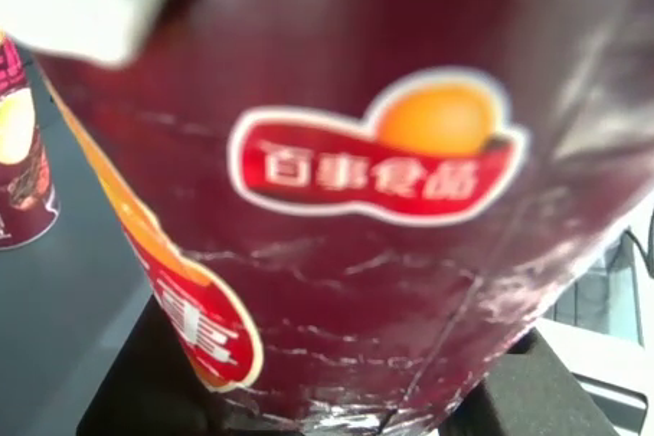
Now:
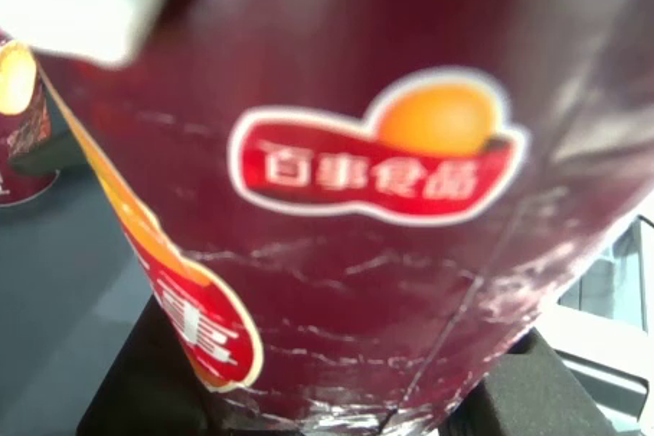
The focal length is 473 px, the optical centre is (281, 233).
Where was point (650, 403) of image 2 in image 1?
[650, 419]
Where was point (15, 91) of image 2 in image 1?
[14, 142]
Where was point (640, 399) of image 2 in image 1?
[639, 414]
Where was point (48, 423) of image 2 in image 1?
out of view
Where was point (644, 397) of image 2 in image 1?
[644, 413]
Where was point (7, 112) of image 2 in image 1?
[7, 162]
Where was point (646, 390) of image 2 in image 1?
[645, 405]
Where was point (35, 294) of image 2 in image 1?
[36, 335]
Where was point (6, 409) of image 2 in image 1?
out of view
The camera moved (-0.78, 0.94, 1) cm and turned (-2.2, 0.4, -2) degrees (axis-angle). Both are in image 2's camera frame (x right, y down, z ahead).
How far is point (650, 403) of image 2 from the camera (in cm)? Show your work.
Match in image 1: (650, 419)
Lens distortion: small
Without the rotation = (650, 419) rotated by (2.2, -0.4, 2) degrees = (633, 410)
Parallax in x = 633 - 650 = -17 px
Pixels from centre = 633 - 281 = 352 px
Depth = (focal length * move right - pixels from centre * move ahead) / parallax = (473 * (-0.78) - 352 * 1) / (-17) = (-368.94 - 352) / (-17) = -720.94 / (-17) = 42.4 cm
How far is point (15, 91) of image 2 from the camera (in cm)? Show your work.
Match in image 1: (14, 142)
Lens distortion: small
Without the rotation = (14, 142) rotated by (2.2, -0.4, 2) degrees = (11, 113)
Parallax in y = 113 - 91 = 22 px
Pixels from centre = 113 - 233 = -120 px
Depth = (focal length * move down - pixels from centre * move ahead) / parallax = (473 * 0.94 - (-120) * 1) / 22 = (444.62 - (-120)) / 22 = 564.62 / 22 = 25.7 cm
